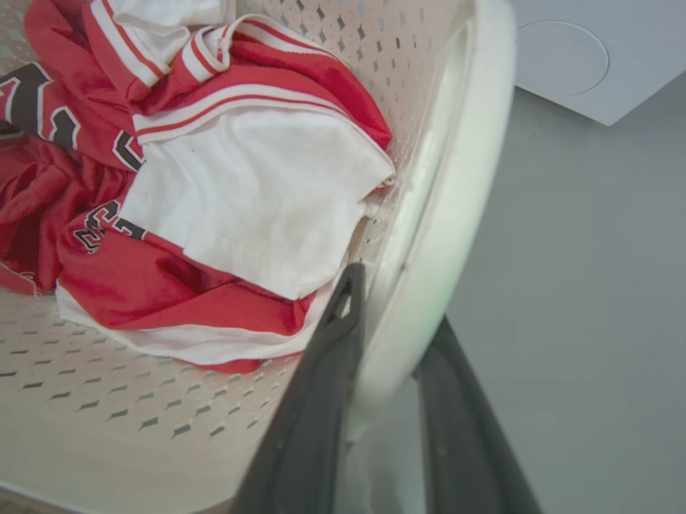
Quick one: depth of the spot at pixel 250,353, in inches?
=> ~8.5 inches
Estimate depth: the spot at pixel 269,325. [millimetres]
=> ~218 millimetres
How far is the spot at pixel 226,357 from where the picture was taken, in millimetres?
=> ~219 millimetres
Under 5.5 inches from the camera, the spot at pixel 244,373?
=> no
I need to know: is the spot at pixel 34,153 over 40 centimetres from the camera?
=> no
